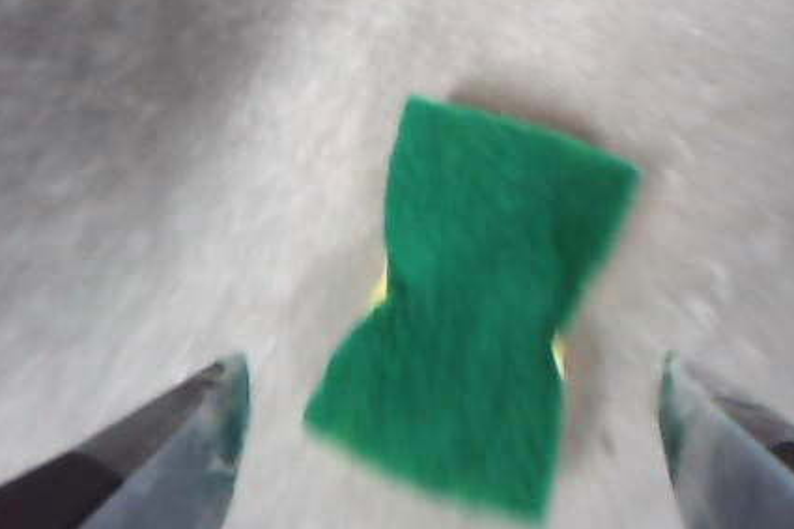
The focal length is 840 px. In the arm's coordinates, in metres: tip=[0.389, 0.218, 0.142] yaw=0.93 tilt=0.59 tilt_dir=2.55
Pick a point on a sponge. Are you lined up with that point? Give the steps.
Sponge: pixel (505, 210)
Spot straight below the gripper: (461, 383)
Error right in the image: about 0.012 m
Error up in the image: about 0.045 m
Image right, in the arm's axes = (cos(yaw), sin(yaw)) = (cos(0.93), sin(0.93)) = (0.598, 0.802)
Image up, in the arm's axes = (-sin(yaw), cos(yaw)) = (-0.802, 0.598)
Move = error right * image right + error up * image up = 0.012 * (0.598, 0.802) + 0.045 * (-0.802, 0.598) = (-0.029, 0.037) m
Goal = tip + move = (0.389, 0.218) + (-0.029, 0.037) = (0.360, 0.255) m
Distance to move = sqrt((-0.029)^2 + 0.037^2) = 0.047 m
Lined up (within 0.02 m)? 0.047 >= 0.02, so no
